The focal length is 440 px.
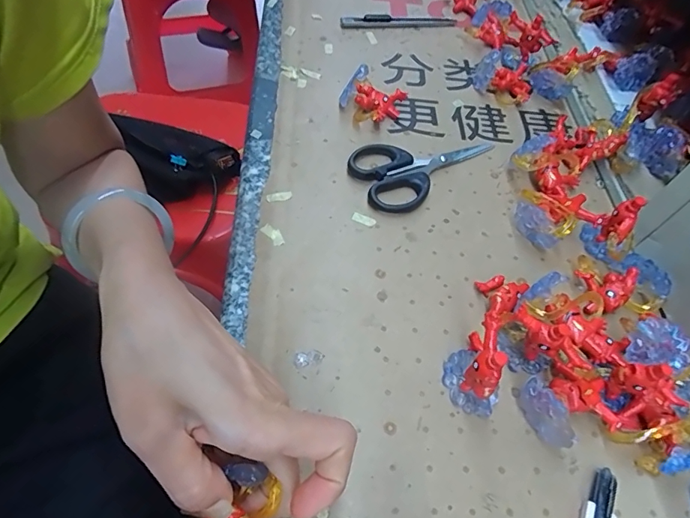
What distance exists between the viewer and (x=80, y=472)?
1.121ft

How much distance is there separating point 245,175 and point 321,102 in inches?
4.13

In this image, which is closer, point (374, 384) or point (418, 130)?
point (374, 384)

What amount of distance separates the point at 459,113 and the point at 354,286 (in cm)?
21.4

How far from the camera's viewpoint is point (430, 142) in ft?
1.25

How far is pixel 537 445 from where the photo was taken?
0.25m

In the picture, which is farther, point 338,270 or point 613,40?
point 613,40

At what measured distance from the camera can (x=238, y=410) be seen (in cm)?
17.4

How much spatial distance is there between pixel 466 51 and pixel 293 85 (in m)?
0.19

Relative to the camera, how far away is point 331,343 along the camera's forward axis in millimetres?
266

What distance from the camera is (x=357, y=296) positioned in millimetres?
288

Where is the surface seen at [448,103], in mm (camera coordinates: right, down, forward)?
(95, -144, 416)

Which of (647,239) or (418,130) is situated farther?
(418,130)

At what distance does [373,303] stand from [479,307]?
71 mm

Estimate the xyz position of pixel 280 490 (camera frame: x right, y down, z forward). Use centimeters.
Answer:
(-2.9, 10.4, 19.7)

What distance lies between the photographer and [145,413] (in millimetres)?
165

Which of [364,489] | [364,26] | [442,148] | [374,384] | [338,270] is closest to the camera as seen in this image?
[364,489]

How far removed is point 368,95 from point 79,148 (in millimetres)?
228

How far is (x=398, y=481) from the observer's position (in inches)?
8.99

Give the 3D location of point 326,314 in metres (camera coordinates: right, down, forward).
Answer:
(-0.012, 0.035, 0.278)

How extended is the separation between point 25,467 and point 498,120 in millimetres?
479

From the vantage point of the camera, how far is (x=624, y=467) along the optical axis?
0.819 ft

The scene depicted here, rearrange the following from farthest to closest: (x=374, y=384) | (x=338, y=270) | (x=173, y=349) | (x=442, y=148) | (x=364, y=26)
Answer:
(x=364, y=26)
(x=442, y=148)
(x=338, y=270)
(x=374, y=384)
(x=173, y=349)
